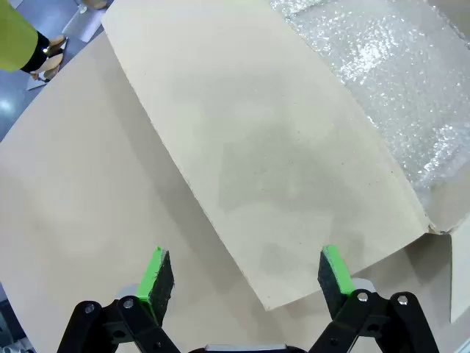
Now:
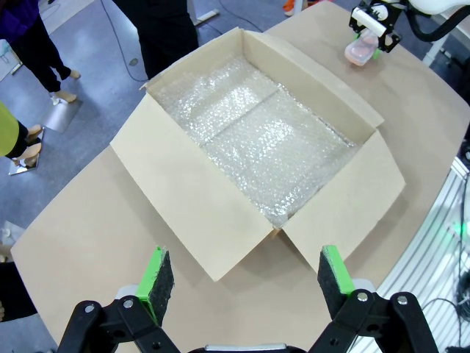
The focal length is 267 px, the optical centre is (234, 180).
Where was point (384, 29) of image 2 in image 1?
out of view
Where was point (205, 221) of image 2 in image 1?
[268, 180]
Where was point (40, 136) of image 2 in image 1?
[62, 46]
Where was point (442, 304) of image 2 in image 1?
out of view
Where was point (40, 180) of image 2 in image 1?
hidden
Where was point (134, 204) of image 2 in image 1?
[130, 123]
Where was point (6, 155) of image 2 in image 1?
[22, 69]
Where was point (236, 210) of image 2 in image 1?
[351, 168]
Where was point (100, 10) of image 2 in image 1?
out of view
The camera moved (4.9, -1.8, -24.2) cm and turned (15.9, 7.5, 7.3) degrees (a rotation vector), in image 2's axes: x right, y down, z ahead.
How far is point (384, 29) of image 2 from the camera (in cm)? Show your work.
Same point in image 1: out of view, so can't triangulate
Estimated depth ~ 42.2 cm
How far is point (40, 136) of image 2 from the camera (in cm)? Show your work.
Same point in image 1: (62, 46)
Lens distortion: too large to triangulate
Estimated depth ~ 164.7 cm
